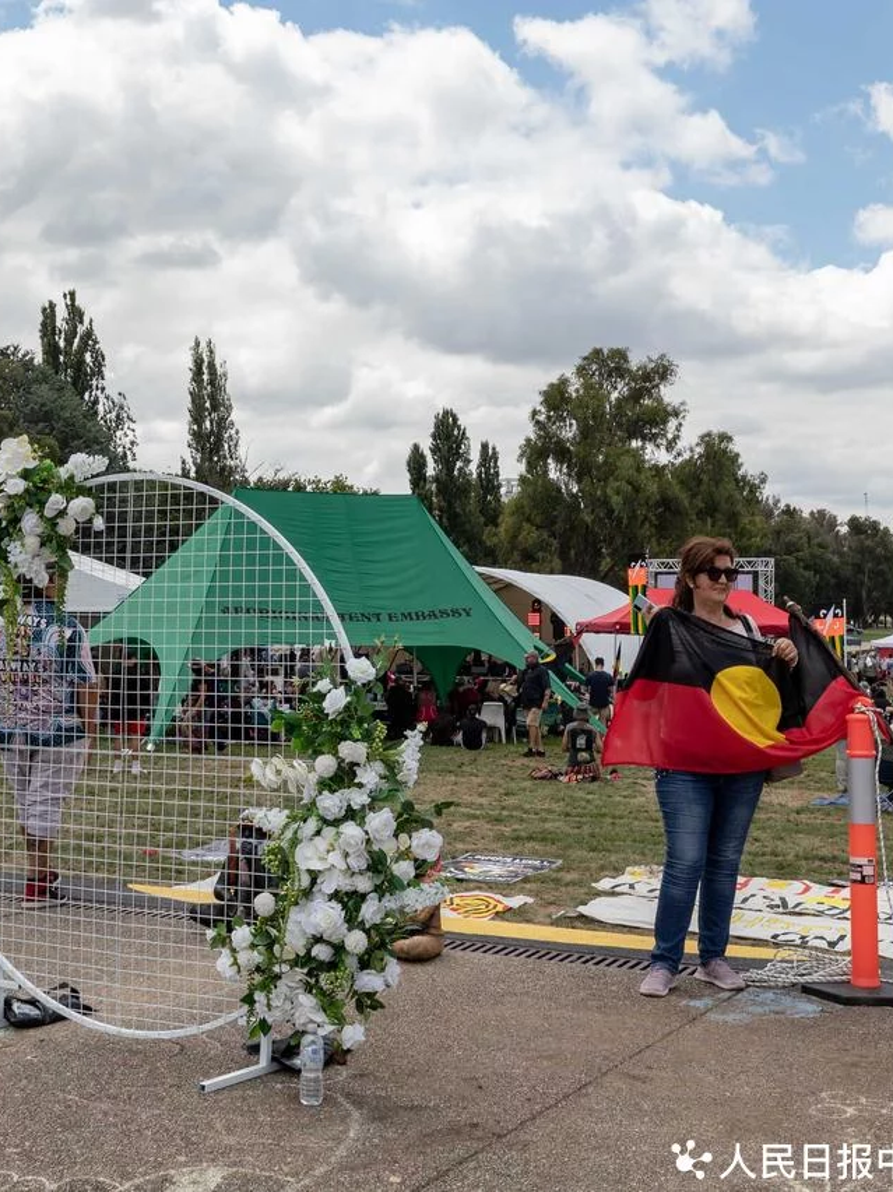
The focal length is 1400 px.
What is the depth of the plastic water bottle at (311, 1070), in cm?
433.6
